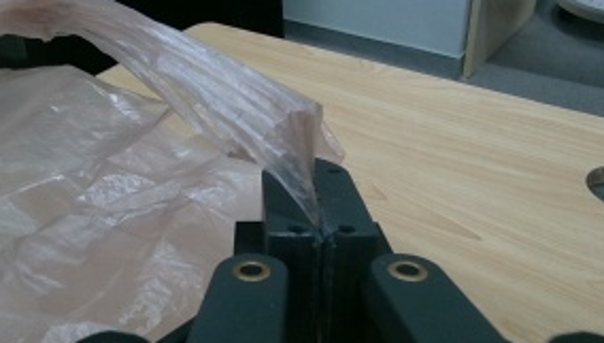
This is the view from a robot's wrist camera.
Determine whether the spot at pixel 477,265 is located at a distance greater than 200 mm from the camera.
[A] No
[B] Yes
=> [B]
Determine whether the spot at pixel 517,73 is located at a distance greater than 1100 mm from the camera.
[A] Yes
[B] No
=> [A]
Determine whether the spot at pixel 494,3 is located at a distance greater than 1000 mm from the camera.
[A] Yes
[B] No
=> [A]
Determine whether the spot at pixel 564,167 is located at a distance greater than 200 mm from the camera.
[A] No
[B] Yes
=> [B]
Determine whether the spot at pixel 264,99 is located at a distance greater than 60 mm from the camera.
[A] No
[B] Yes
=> [B]
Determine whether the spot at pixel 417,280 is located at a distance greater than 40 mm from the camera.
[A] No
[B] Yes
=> [B]
